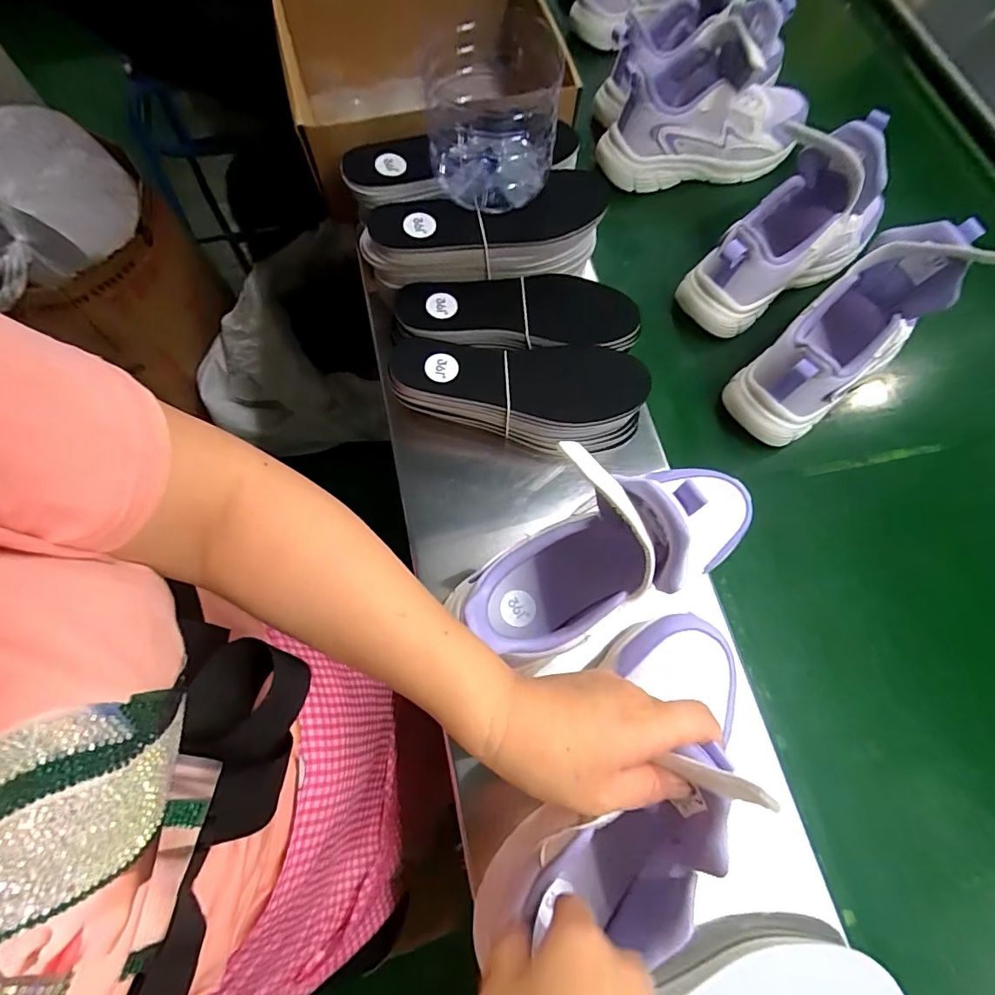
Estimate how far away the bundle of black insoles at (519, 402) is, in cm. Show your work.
Endpoints: (389, 381), (649, 394)
Physical size ≈ 22.3 cm
Size in the image = sqrt((649 - 389)^2 + (394 - 381)^2) = 260 px
Focal length ≈ 480 px
Depth = focal length * physical size / size in the image = 480 * 22.3 / 260 = 41.2 cm
